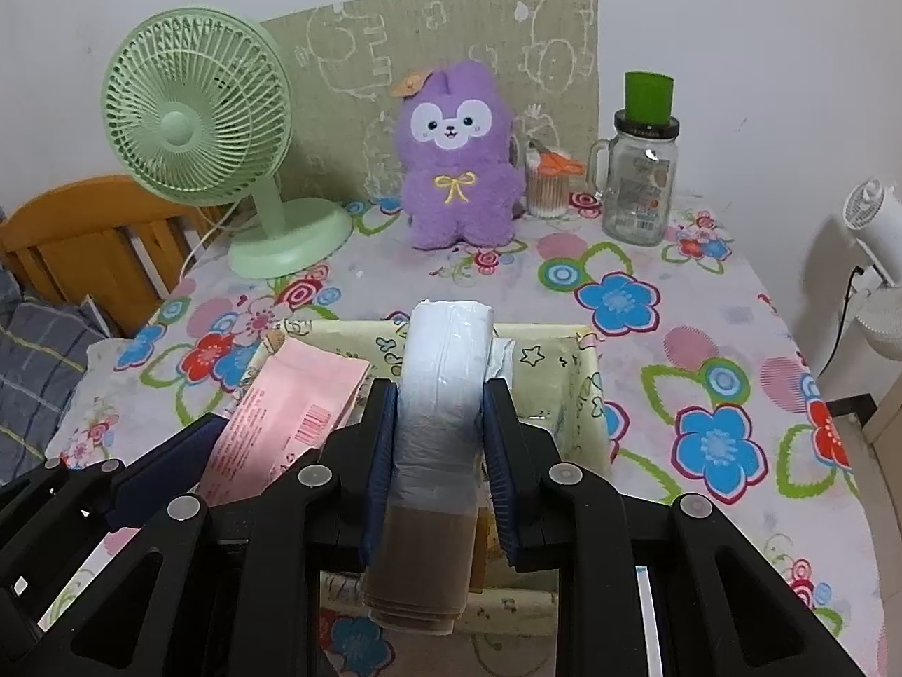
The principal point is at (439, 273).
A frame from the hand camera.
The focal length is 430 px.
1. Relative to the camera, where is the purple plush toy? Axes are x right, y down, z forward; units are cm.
2.6, -10.1, 44.9
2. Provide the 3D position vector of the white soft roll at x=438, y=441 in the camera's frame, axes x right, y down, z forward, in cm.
0.0, 4.1, 10.9
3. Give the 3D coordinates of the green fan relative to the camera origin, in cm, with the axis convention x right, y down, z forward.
-21.6, -16.8, 31.8
